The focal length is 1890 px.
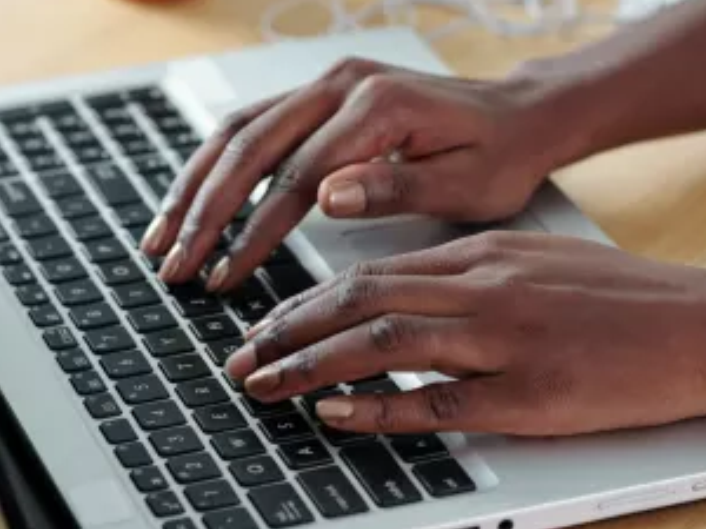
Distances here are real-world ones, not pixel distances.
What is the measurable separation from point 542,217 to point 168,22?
353 mm

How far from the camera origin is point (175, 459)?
846mm

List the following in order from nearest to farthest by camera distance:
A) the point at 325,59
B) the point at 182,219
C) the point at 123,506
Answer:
the point at 123,506, the point at 182,219, the point at 325,59

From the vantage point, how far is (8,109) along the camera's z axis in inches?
45.1

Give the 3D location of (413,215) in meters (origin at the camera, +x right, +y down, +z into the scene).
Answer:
(0.03, -0.03, 1.05)

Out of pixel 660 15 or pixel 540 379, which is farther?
pixel 660 15

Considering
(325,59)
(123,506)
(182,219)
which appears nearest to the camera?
(123,506)

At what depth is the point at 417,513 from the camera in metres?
0.81

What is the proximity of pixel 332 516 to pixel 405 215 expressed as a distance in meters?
0.28

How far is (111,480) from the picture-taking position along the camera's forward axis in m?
0.83

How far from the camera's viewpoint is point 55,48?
49.3 inches

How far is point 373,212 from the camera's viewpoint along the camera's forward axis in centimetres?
102

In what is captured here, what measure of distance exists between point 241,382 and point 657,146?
386 mm

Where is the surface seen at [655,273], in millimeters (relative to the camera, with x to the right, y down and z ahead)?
(148, 5, 922)

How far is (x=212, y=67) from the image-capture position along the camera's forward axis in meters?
1.19

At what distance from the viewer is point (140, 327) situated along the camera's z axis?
3.12 ft

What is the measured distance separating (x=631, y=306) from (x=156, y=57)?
46 centimetres

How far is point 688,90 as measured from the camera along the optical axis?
1143 millimetres

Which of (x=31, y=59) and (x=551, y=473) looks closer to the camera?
(x=551, y=473)

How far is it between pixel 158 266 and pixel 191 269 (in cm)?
3

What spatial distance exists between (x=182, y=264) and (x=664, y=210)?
0.30 metres

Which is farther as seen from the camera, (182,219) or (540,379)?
(182,219)

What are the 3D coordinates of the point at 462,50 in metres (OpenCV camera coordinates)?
(0.07, -0.14, 1.27)
